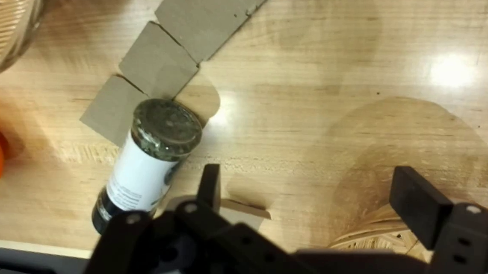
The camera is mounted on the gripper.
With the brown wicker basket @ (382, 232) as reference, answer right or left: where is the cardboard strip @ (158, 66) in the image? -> Left.
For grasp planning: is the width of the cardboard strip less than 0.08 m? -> Yes.
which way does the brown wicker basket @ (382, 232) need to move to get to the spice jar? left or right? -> Left.
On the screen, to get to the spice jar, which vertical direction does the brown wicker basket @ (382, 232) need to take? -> Up.
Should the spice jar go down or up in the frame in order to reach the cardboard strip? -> Up.
